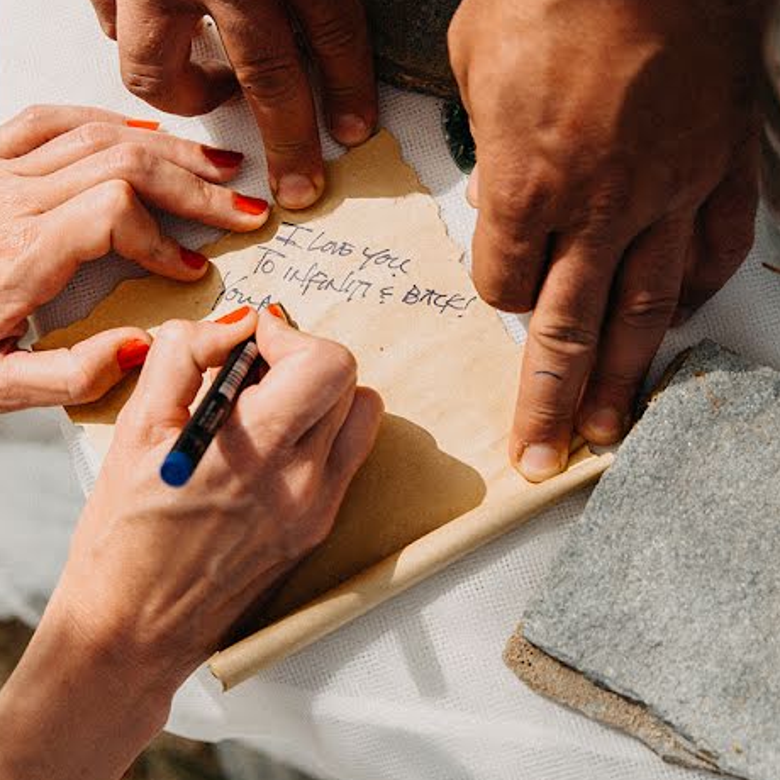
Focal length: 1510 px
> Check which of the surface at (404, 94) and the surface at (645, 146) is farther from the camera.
The surface at (404, 94).
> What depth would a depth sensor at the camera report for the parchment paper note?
Approximately 577 millimeters.
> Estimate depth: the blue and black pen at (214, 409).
Approximately 546 millimeters.
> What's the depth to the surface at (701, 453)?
Approximately 529 millimeters.
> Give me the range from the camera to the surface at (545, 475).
Approximately 548 millimeters.
